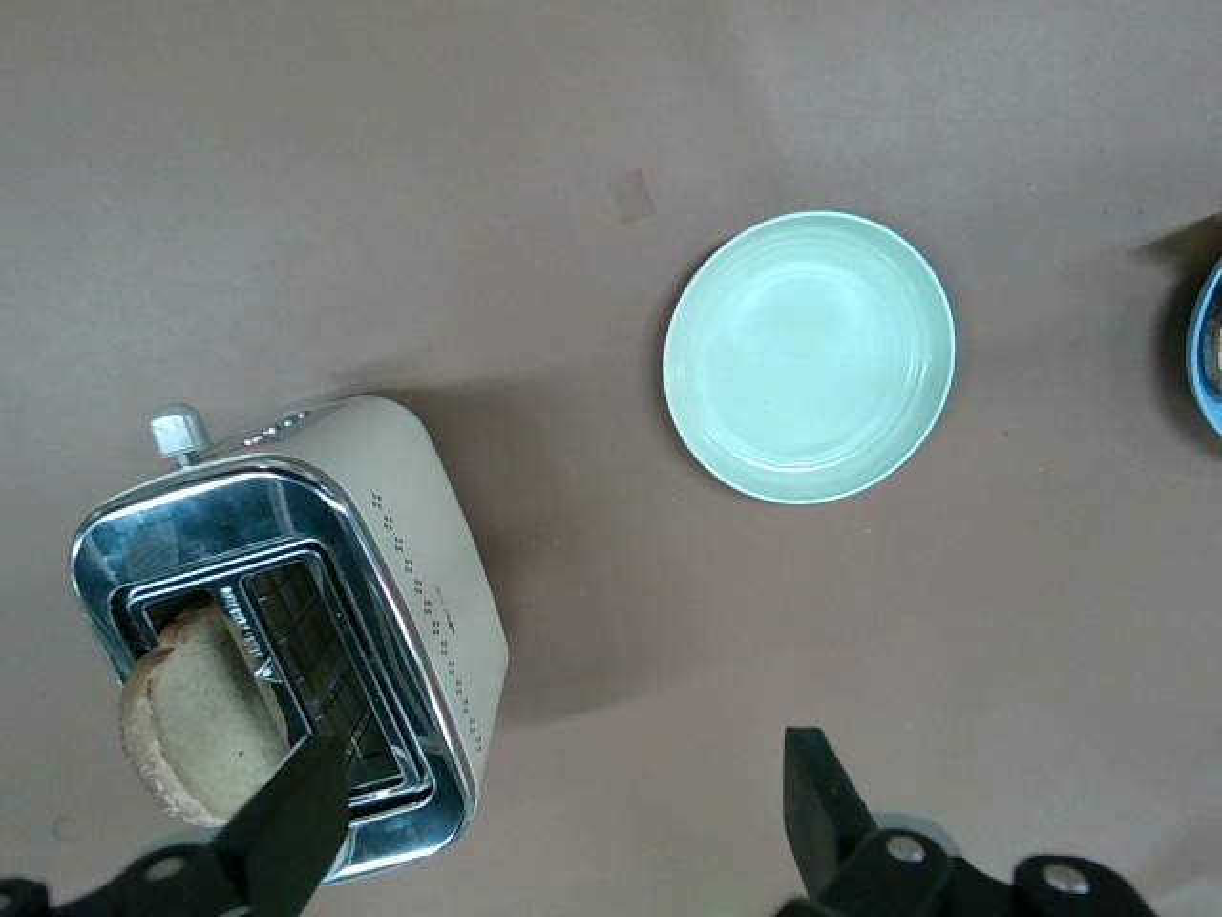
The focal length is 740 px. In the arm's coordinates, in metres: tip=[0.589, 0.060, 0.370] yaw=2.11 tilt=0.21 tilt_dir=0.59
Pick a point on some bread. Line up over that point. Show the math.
Bread: pixel (205, 744)
Spot straight below the gripper: (595, 399)
Offset right in the image ≈ -0.191 m
Offset up in the image ≈ -0.123 m
Image right, in the arm's axes = (cos(yaw), sin(yaw)) = (cos(2.11), sin(2.11)) = (-0.513, 0.858)
Image up, in the arm's axes = (-sin(yaw), cos(yaw)) = (-0.858, -0.513)
Move = offset right × image right + offset up × image up = -0.191 × (-0.513, 0.858) + (-0.123) × (-0.858, -0.513) = (0.204, -0.101) m
Target = tip + move = (0.589, 0.060) + (0.204, -0.101) = (0.793, -0.041) m
Distance to move = √(0.204² + (-0.101)²) = 0.228 m
Already lined up (within 0.02 m)? 0.228 ≥ 0.02, so no
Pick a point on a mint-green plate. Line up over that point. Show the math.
Mint-green plate: pixel (808, 362)
Spot straight below the gripper: (595, 399)
Offset right in the image ≈ 0.149 m
Offset up in the image ≈ 0.025 m
Image right, in the arm's axes = (cos(yaw), sin(yaw)) = (cos(2.11), sin(2.11)) = (-0.513, 0.858)
Image up, in the arm's axes = (-sin(yaw), cos(yaw)) = (-0.858, -0.513)
Move = offset right × image right + offset up × image up = 0.149 × (-0.513, 0.858) + 0.025 × (-0.858, -0.513) = (-0.098, 0.115) m
Target = tip + move = (0.589, 0.060) + (-0.098, 0.115) = (0.491, 0.175) m
Distance to move = √((-0.098)² + 0.115²) = 0.151 m
Already lined up (within 0.02 m)? 0.151 ≥ 0.02, so no
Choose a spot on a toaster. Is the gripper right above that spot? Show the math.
Toaster: pixel (316, 524)
Spot straight below the gripper: (595, 399)
Offset right in the image ≈ -0.132 m
Offset up in the image ≈ -0.019 m
Image right, in the arm's axes = (cos(yaw), sin(yaw)) = (cos(2.11), sin(2.11)) = (-0.513, 0.858)
Image up, in the arm's axes = (-sin(yaw), cos(yaw)) = (-0.858, -0.513)
Move = offset right × image right + offset up × image up = -0.132 × (-0.513, 0.858) + (-0.019) × (-0.858, -0.513) = (0.084, -0.104) m
Target = tip + move = (0.589, 0.060) + (0.084, -0.104) = (0.673, -0.044) m
Distance to move = √(0.084² + (-0.104)²) = 0.134 m
Lined up (within 0.02 m)? 0.134 ≥ 0.02, so no
